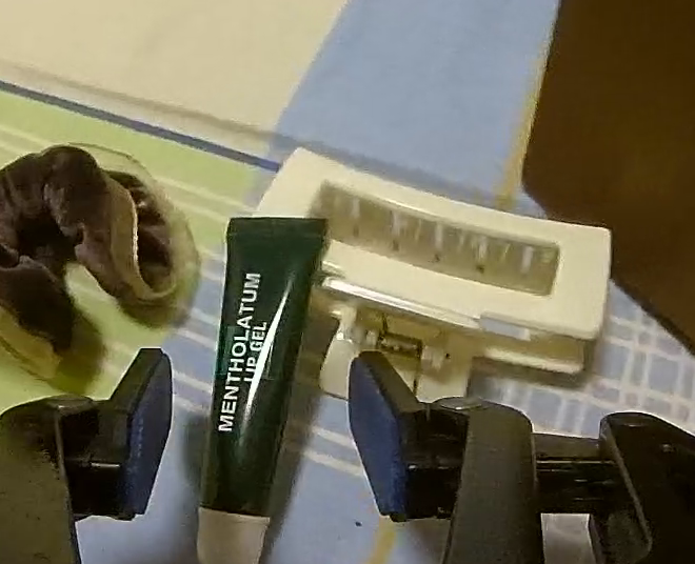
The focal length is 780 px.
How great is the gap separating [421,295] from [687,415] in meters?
0.078

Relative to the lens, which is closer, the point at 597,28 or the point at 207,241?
the point at 597,28

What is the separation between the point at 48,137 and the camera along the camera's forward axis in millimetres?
230

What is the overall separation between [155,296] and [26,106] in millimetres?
95

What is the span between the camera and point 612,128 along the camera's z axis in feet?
0.561

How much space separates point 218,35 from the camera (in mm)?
251

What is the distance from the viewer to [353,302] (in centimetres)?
17.5

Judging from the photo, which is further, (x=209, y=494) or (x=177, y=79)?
(x=177, y=79)

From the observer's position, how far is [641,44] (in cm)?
14.7

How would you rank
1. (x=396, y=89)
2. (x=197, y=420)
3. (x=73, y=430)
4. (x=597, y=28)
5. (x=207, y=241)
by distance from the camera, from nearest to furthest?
(x=73, y=430) → (x=597, y=28) → (x=197, y=420) → (x=207, y=241) → (x=396, y=89)

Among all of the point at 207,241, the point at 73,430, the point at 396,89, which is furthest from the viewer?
the point at 396,89

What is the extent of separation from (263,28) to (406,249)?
0.108 meters

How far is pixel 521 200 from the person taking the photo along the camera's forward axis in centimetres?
21.7

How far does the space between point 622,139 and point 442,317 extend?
57 mm

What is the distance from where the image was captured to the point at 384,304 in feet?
0.567

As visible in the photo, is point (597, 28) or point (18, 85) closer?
point (597, 28)

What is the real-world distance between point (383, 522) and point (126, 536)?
5.9cm

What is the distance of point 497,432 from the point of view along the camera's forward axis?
9.3cm

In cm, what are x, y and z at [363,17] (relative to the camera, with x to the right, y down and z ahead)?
(0.6, -8.8, 25.3)

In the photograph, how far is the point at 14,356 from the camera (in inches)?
7.57

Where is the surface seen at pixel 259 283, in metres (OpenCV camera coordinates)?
(-0.019, 0.000, 0.169)

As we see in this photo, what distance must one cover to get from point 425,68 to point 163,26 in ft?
0.297

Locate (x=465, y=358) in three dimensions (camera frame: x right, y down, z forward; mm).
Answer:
(28, 18, 183)
